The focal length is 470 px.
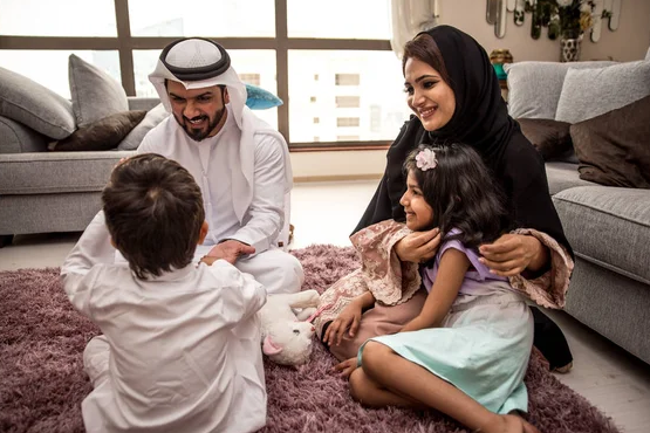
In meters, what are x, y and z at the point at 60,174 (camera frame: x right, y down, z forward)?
(-1.51, -0.24, 2.73)

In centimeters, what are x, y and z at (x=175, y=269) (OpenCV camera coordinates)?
(-33, 12, 104)

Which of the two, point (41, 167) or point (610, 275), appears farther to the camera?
point (41, 167)

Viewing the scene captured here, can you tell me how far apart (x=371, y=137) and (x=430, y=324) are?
4.19 m

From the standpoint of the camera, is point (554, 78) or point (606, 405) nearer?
point (606, 405)

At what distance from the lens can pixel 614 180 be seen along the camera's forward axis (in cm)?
183

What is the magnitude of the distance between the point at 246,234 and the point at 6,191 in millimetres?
1793

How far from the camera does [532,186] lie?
1324 millimetres

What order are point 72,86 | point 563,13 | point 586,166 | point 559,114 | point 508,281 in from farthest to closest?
point 563,13, point 72,86, point 559,114, point 586,166, point 508,281

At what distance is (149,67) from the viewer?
4.59 m

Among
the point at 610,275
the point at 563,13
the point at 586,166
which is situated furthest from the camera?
the point at 563,13

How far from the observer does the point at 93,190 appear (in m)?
2.83

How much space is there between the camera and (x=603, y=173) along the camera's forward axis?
6.15 feet

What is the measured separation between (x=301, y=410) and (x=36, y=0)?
15.5 ft

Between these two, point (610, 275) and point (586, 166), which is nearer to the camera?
point (610, 275)

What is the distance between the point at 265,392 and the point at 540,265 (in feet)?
2.65

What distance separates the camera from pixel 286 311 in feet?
5.16

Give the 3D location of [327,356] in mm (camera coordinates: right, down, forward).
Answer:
(8, 453, 1532)

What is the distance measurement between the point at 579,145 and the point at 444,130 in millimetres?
991

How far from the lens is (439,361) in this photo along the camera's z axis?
1129mm

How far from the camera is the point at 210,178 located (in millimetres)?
1845

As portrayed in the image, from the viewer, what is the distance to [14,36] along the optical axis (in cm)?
421

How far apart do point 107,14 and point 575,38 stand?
179 inches
